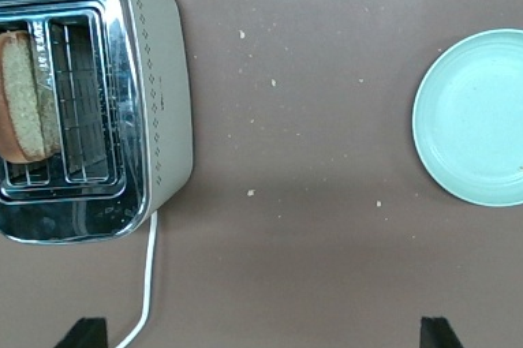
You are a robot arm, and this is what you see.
In the image, the toaster is, relative to the bread slice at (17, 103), on the right.
Sliding the bread slice over to the toaster would move it in the image in this vertical direction: up.
